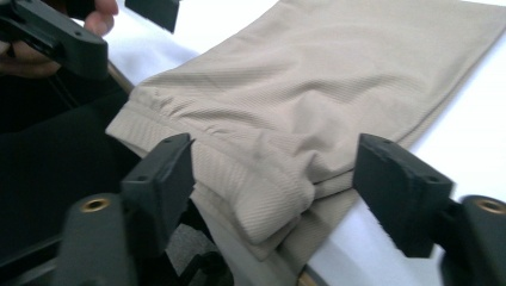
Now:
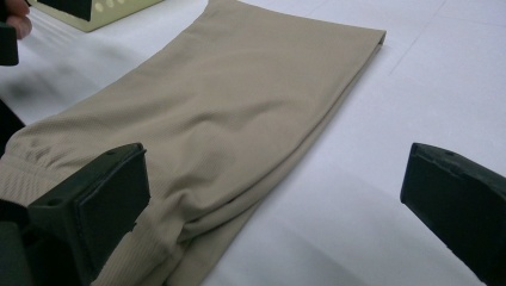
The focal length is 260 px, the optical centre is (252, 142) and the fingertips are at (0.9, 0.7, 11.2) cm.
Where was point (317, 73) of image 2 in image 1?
[432, 51]
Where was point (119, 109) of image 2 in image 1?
[226, 70]
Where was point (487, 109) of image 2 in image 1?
out of view
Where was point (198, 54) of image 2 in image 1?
[295, 24]
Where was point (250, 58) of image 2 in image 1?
[351, 32]
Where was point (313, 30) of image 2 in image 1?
[422, 6]
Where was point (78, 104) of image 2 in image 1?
[189, 61]
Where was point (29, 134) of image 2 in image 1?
[152, 84]
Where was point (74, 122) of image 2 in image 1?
[189, 77]
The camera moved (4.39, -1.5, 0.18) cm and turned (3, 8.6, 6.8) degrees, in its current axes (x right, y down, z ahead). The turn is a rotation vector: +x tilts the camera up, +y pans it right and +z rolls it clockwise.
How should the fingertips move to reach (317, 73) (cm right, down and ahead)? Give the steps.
Same point in image 1: (432, 51)
Lens distortion: small
Without the rotation = (432, 51) rotated by (-3, -8.6, -6.8) degrees = (367, 56)
Disparity in x = 367 − 317 = 50 px
Pixels from centre = 367 − 252 = 115 px
Depth = (focal length × move right − pixels from centre × move ahead) / disparity = (260 × 4.39 − 115 × 0.18) / 50 = (1141.4 − 20.7) / 50 = 1120.7 / 50 = 22.4 cm
Right of the camera = (x − centre x) × depth / focal length = (317 − 252) × 22.4 / 260 = 5.6 cm
Down from the camera = (y − centre y) × depth / focal length = (73 − 142) × 22.4 / 260 = -5.9 cm
Offset = (right, down, depth) − fingertips = (5.6, -5.9, 22.4) − (0.9, 0.7, 11.2) = (4.7, -6.6, 11.2) cm
Between the fingers? no
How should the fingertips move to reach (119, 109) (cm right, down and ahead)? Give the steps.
Same point in image 1: (226, 70)
Lens distortion: small
Without the rotation = (226, 70) rotated by (-3, -8.6, -6.8) degrees = (179, 89)
Disparity in x = 179 − 119 = 60 px
Pixels from centre = 179 − 252 = -73 px
Depth = (focal length × move right − pixels from centre × move ahead) / disparity = (260 × 4.39 − (-73) × 0.18) / 60 = (1141.4 − (-13.14)) / 60 = 1154.54 / 60 = 19.2 cm
Right of the camera = (x − centre x) × depth / focal length = (119 − 252) × 19.2 / 260 = -9.8 cm
Down from the camera = (y − centre y) × depth / focal length = (109 − 142) × 19.2 / 260 = -2.4 cm
Offset = (right, down, depth) − fingertips = (-9.8, -2.4, 19.2) − (0.9, 0.7, 11.2) = (-10.7, -3.1, 8.0) cm
Between the fingers? no
